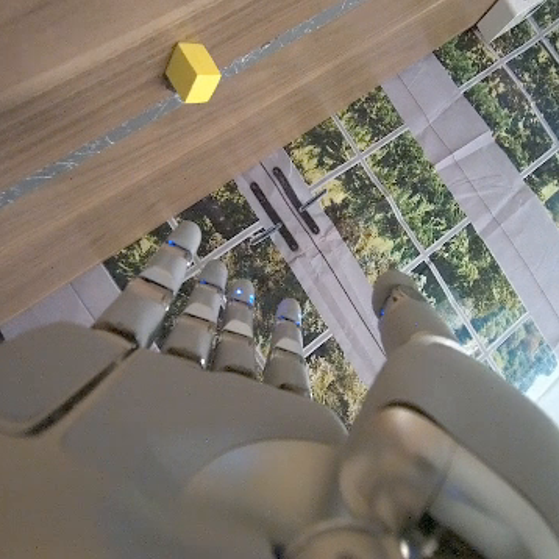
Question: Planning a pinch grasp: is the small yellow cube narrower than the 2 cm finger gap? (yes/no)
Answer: No.

